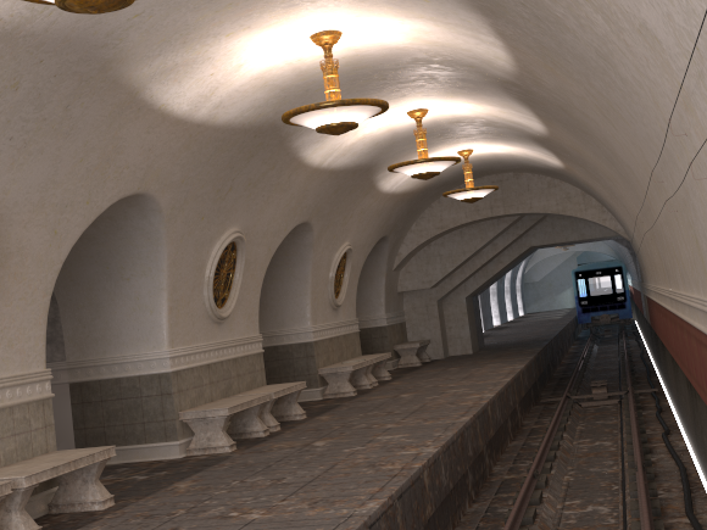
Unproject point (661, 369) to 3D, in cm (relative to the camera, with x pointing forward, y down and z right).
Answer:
(2440, 233, 686)

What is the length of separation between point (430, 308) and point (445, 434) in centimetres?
1441

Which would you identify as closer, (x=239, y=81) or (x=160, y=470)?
(x=239, y=81)

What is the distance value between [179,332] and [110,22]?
540cm

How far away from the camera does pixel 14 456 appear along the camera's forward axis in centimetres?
900

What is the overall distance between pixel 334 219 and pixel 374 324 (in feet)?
20.6

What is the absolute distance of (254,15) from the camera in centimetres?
899

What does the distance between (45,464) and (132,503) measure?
1062 millimetres

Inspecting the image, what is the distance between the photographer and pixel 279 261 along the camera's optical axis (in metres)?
18.0

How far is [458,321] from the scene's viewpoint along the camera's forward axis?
26638 millimetres

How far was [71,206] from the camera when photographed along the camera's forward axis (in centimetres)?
965

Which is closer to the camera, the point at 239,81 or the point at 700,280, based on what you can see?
the point at 700,280

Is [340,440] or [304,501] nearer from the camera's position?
[304,501]

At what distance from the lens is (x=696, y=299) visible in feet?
26.6

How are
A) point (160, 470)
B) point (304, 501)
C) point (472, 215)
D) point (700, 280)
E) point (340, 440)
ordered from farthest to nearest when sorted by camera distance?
point (472, 215) → point (340, 440) → point (160, 470) → point (304, 501) → point (700, 280)

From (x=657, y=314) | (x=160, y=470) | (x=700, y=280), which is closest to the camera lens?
(x=700, y=280)

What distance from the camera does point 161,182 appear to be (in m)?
11.1

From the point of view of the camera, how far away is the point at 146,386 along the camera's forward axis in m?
12.4

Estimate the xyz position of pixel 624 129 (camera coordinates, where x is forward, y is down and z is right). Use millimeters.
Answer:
(8351, -1045, 2090)

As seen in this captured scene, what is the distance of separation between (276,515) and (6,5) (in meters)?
4.07

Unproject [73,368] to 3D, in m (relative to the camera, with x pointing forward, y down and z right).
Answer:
(12.58, 1.21, -3.26)

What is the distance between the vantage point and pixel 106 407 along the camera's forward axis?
41.0 ft

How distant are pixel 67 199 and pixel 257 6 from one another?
2.45m
